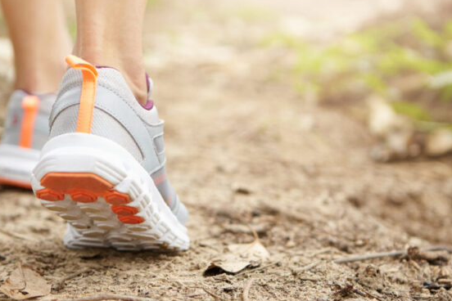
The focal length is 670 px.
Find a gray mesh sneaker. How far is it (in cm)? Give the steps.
Pixel: (108, 167)
Endpoints: (69, 56), (139, 249)
Size in the image = √((139 − 69)² + (249 − 56)²) = 205 px
True size ≈ 18.7 cm
Depth = focal length × true size / size in the image = 670 × 18.7 / 205 = 61.1 cm
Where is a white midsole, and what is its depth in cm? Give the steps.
Pixel: (110, 170)
Endpoints: (51, 139), (187, 231)
Size in the image = √((187 − 51)² + (231 − 139)²) = 164 px
True size ≈ 14.1 cm
Depth = focal length × true size / size in the image = 670 × 14.1 / 164 = 57.6 cm
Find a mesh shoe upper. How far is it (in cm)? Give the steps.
Pixel: (119, 124)
Endpoints: (65, 75), (186, 209)
Size in the image = √((186 − 65)² + (209 − 75)²) = 181 px
True size ≈ 16.8 cm
Depth = focal length × true size / size in the image = 670 × 16.8 / 181 = 62.2 cm
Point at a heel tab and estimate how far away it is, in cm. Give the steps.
Pixel: (85, 92)
Endpoints: (82, 59), (88, 133)
Size in the image = √((88 − 82)² + (133 − 59)²) = 74 px
True size ≈ 6.7 cm
Depth = focal length × true size / size in the image = 670 × 6.7 / 74 = 60.7 cm
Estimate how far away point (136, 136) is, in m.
0.635
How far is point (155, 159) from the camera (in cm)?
67.0
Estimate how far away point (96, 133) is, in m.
0.596
